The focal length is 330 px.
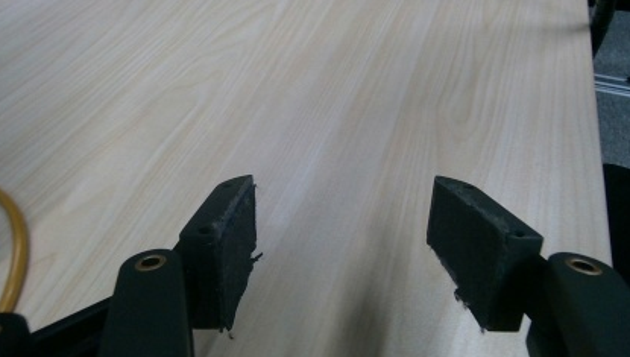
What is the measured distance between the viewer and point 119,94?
0.738 feet

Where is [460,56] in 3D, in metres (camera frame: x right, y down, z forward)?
(0.099, -0.083, 0.224)

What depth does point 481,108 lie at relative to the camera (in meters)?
0.20

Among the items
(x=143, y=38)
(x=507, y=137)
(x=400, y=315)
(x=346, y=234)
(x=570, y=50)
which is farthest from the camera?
(x=143, y=38)

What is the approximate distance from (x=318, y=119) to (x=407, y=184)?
6.7 centimetres

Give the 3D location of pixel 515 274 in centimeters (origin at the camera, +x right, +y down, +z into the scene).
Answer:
(4.3, 2.0, 7.0)

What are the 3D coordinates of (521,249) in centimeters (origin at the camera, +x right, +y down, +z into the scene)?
(4.3, 1.5, 6.8)

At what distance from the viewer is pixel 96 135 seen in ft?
0.67

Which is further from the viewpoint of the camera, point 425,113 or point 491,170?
point 425,113

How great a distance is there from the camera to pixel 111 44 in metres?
0.26

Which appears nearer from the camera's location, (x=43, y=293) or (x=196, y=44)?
(x=43, y=293)

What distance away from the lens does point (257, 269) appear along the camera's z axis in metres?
0.15

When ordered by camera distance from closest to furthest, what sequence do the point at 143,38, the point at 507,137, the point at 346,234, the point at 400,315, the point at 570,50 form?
1. the point at 400,315
2. the point at 346,234
3. the point at 507,137
4. the point at 570,50
5. the point at 143,38

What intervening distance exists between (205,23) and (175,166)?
5.81 inches

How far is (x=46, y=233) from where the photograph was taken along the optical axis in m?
0.17

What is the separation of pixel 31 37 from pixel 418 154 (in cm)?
32.9

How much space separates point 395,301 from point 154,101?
19.3 centimetres

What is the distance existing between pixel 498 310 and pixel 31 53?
1.154 feet

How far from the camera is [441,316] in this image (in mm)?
132

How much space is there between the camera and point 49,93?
0.23 meters

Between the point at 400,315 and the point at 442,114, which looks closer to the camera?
the point at 400,315

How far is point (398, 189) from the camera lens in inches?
6.60

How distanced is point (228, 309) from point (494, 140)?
167 millimetres
